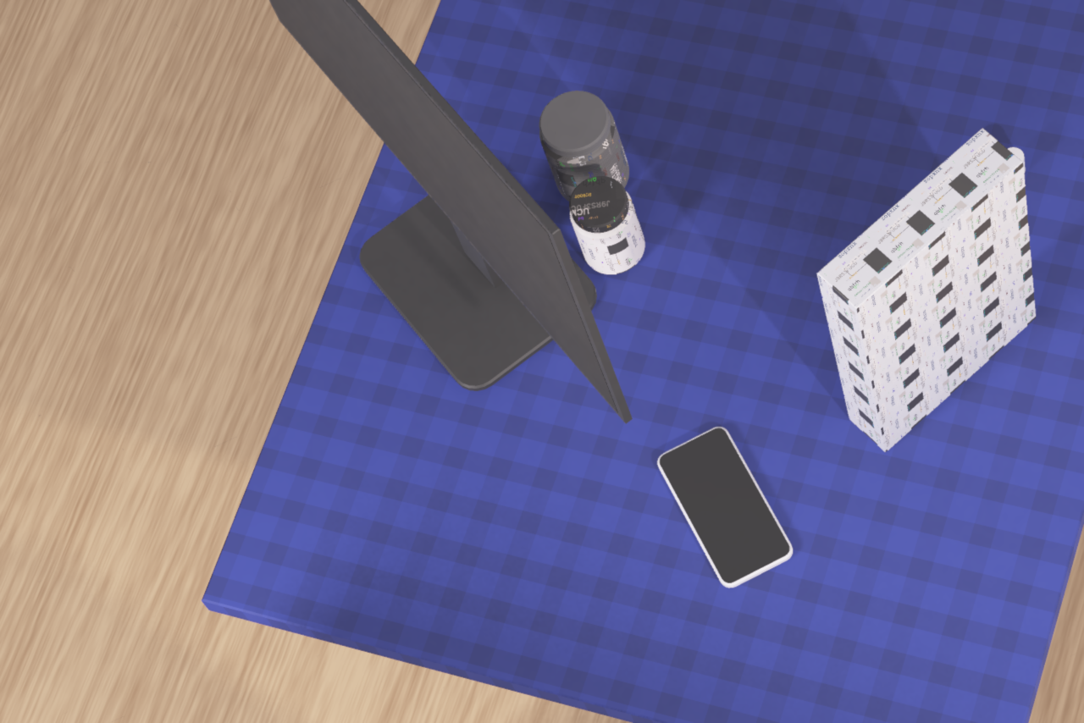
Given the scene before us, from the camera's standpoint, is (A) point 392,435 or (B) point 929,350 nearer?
(B) point 929,350

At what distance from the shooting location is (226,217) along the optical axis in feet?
12.791

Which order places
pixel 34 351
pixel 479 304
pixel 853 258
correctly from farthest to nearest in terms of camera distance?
pixel 34 351 → pixel 479 304 → pixel 853 258

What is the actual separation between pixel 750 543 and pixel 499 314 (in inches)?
14.30

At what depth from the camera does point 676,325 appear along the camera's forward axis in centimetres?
287.9

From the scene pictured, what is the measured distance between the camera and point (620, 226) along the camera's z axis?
2842 millimetres

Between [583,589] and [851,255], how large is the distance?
0.458 meters

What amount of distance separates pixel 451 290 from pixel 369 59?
1.310 feet

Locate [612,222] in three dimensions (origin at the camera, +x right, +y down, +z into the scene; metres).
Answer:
(0.069, -0.136, 2.828)

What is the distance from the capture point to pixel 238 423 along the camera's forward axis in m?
3.756

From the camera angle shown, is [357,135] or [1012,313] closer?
[1012,313]

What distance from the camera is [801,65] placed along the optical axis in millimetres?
2983

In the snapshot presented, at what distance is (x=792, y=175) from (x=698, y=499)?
36.7 centimetres

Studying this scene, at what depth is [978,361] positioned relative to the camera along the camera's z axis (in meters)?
2.782

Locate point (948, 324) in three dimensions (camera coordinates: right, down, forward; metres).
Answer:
(0.376, -0.034, 2.670)

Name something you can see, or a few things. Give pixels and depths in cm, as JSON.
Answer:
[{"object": "phone", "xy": [725, 507], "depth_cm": 277.3}, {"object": "jar", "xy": [581, 140], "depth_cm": 285.7}]

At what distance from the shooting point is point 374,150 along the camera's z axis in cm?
390.1

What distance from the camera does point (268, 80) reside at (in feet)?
13.071
